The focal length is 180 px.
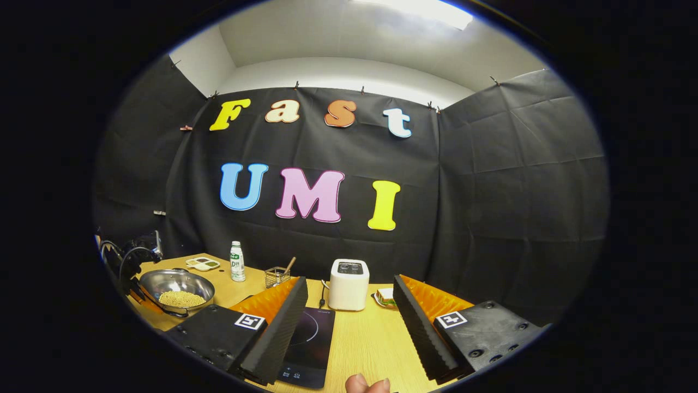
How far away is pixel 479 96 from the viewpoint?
0.75m

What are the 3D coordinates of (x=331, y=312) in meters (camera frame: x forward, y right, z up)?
(0.431, -0.056, -0.384)

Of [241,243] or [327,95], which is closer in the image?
[241,243]

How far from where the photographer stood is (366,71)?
122.2 centimetres

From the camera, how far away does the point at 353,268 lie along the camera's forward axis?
1.947 ft

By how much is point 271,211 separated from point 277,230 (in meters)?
0.13

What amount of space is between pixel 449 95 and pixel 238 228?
221.9 centimetres

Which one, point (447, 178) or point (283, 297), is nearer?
point (283, 297)

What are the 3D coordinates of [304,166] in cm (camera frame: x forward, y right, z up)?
(97.4, -26.5, 22.6)

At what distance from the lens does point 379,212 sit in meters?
1.00

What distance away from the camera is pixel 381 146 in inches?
40.74

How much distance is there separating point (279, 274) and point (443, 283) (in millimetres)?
947

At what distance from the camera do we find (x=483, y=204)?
0.76 m

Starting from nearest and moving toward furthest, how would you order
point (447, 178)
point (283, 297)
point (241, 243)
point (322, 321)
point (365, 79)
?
point (283, 297), point (322, 321), point (241, 243), point (447, 178), point (365, 79)

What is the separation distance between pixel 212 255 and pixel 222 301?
0.61 m

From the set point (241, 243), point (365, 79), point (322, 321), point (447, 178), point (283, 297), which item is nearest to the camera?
point (283, 297)

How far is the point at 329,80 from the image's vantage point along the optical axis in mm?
1146

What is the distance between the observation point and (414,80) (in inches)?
49.37

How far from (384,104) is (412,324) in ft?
4.41

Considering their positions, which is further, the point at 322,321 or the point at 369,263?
the point at 369,263

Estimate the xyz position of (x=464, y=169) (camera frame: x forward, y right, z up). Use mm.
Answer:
(913, 709, 221)

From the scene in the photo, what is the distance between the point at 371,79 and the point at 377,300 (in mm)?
1764

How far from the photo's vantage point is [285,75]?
1.07 m
